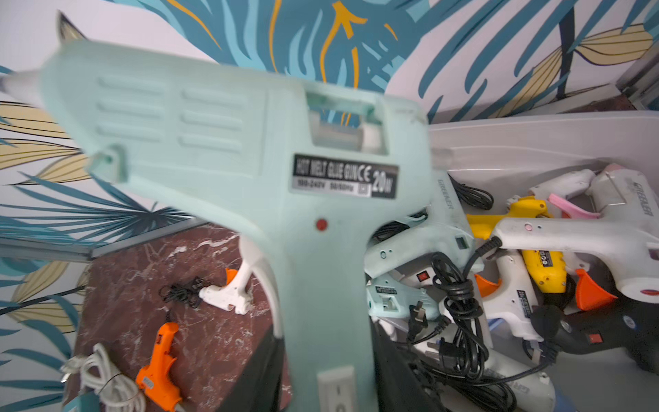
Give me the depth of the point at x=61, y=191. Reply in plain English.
Close to 15.5 inches.

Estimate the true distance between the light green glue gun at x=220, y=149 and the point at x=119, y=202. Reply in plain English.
~21.1 inches

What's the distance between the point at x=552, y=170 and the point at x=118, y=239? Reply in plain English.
About 35.8 inches apart.

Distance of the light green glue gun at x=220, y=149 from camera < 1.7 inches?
no

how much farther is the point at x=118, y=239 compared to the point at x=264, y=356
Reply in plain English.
That's about 20.7 inches.

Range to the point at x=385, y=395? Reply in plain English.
Looks like 2.6 inches.

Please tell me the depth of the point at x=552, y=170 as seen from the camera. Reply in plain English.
The point at x=552, y=170 sits about 13.0 inches away.

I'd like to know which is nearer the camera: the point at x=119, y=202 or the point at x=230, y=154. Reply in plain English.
The point at x=230, y=154 sits closer.

